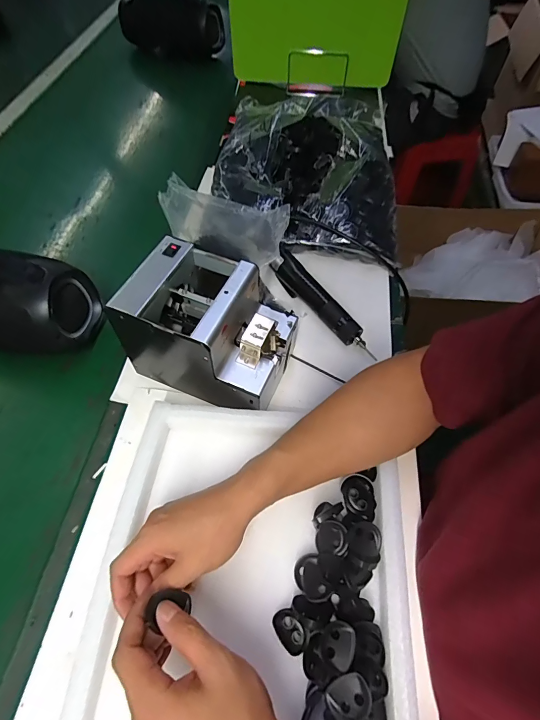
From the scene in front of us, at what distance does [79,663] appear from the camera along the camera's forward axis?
1.010 feet

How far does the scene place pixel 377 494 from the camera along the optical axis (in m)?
0.387

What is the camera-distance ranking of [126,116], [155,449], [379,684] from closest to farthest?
[379,684] → [155,449] → [126,116]

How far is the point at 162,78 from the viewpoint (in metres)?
1.094

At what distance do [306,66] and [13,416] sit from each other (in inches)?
40.47

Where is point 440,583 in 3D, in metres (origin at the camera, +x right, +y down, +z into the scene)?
(0.151, 0.198, 0.326)

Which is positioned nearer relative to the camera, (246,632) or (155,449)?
(246,632)

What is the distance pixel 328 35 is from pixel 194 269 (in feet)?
3.110

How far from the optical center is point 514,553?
9.98 inches

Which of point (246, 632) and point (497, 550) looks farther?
point (246, 632)

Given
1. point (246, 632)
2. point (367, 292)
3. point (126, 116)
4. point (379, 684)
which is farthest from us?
point (126, 116)

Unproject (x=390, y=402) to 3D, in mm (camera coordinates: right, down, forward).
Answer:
(121, 42, 370)

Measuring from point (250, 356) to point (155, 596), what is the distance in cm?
24.6

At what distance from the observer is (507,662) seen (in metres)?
0.251

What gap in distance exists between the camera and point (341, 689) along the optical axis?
298 millimetres

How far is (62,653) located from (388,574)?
31.7 centimetres

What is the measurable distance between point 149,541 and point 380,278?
500mm

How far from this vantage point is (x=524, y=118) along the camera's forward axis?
1.729m

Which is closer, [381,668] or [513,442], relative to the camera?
[513,442]

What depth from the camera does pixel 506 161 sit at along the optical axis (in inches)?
67.28

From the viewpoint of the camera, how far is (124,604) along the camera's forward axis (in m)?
0.317

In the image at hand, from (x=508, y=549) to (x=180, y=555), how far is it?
25.1 cm

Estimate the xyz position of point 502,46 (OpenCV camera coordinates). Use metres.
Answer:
(1.239, -1.669, 1.963)
